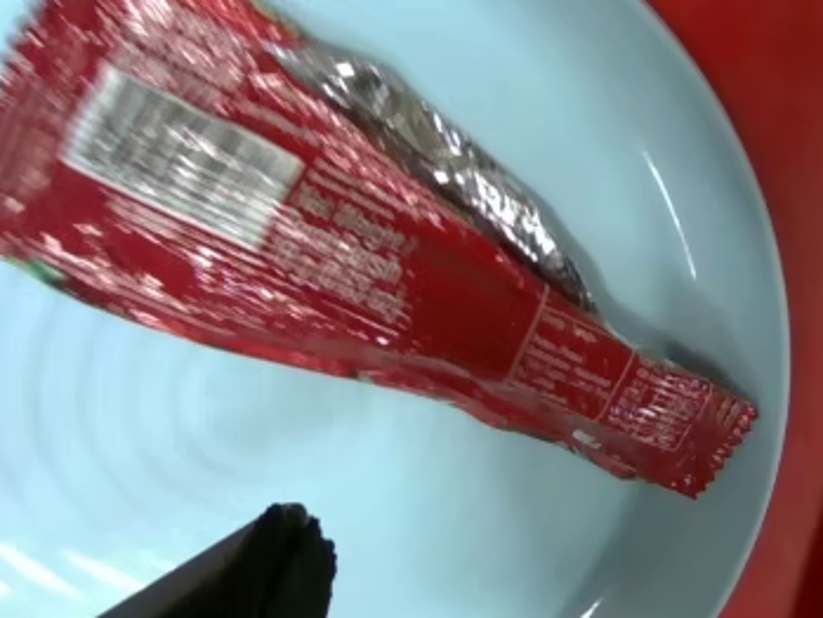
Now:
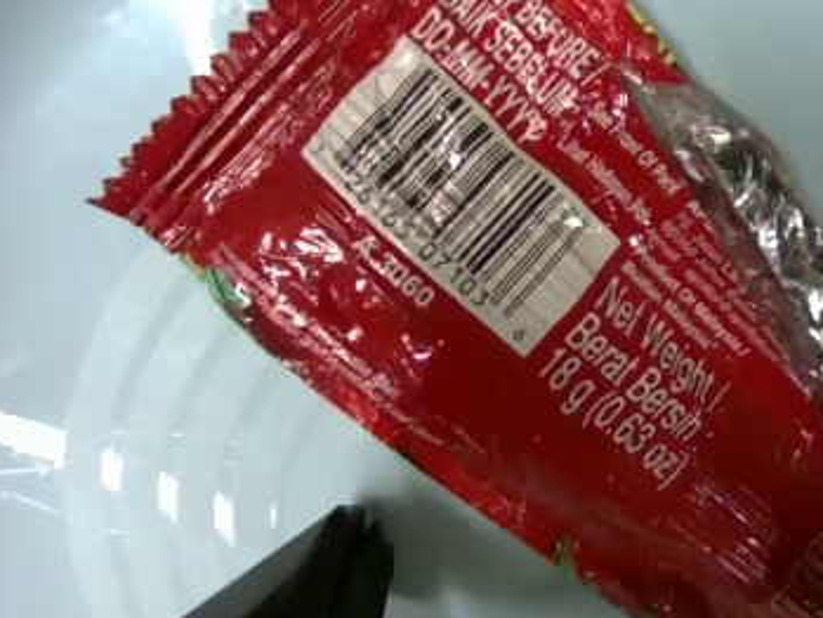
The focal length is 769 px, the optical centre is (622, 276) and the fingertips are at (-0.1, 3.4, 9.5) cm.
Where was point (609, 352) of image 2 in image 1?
[316, 234]
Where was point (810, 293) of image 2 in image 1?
[448, 157]
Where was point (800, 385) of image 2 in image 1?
[464, 223]
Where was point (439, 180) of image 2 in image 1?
[161, 151]
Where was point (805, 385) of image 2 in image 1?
[467, 222]
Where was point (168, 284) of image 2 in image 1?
out of view
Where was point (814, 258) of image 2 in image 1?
[442, 133]
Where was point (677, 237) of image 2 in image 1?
[341, 146]
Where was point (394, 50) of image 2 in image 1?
[107, 77]
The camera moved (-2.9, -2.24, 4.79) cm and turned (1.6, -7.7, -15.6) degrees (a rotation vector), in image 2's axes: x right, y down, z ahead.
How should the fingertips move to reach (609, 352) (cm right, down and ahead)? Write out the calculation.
In image 1: (316, 234)
Lens distortion: small
With the camera's turn undone = (316, 234) rotated by (-1.6, 7.7, 15.6) degrees = (448, 193)
Shift in x = 448 - 609 = -161 px
Pixels from centre = 448 - 622 = -174 px
Depth = (focal length * move right - pixels from centre * move ahead) / shift = (769 * (-2.9) - (-174) * 4.79) / (-161) = (-2230.1 - (-833.46)) / (-161) = -1396.64 / (-161) = 8.7 cm
Right of the camera = (x - centre x) * depth / focal length = (609 - 622) * 8.7 / 769 = -0.1 cm
Down from the camera = (y - centre y) * depth / focal length = (352 - 276) * 8.7 / 769 = 0.9 cm
From the fingertips = (right, down, depth) - fingertips = (-0.1, 0.9, 8.7) - (-0.1, 3.4, 9.5) = (0.0, -2.5, -0.8) cm
Between the fingers? no
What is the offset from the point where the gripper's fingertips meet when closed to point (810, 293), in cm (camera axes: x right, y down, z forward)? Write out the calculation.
In image 1: (448, 157)
Lens distortion: small
With the camera's turn undone = (448, 157) rotated by (-1.6, 7.7, 15.6) degrees = (588, 153)
Shift in x = 588 - 810 = -222 px
Pixels from centre = 588 - 622 = -34 px
Depth = (focal length * move right - pixels from centre * move ahead) / shift = (769 * (-2.9) - (-34) * 4.79) / (-222) = (-2230.1 - (-162.86)) / (-222) = -2067.24 / (-222) = 9.3 cm
Right of the camera = (x - centre x) * depth / focal length = (810 - 622) * 9.3 / 769 = 2.3 cm
Down from the camera = (y - centre y) * depth / focal length = (293 - 276) * 9.3 / 769 = 0.2 cm
From the fingertips = (right, down, depth) - fingertips = (2.3, 0.2, 9.3) - (-0.1, 3.4, 9.5) = (2.4, -3.2, -0.2) cm
Between the fingers? no
